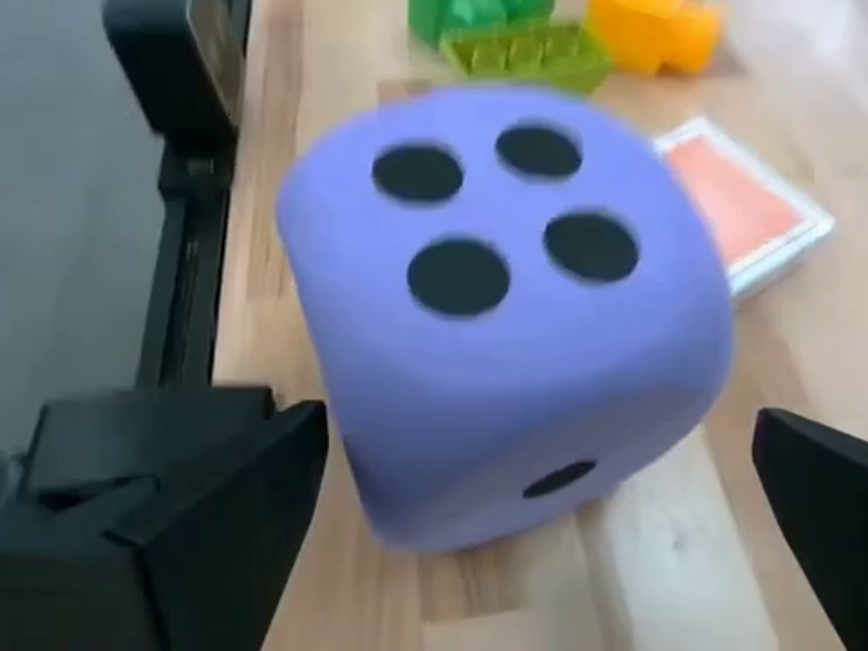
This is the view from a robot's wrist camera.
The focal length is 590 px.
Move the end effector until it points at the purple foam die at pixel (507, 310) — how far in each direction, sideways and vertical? left by 8 millimetres, up by 28 millimetres
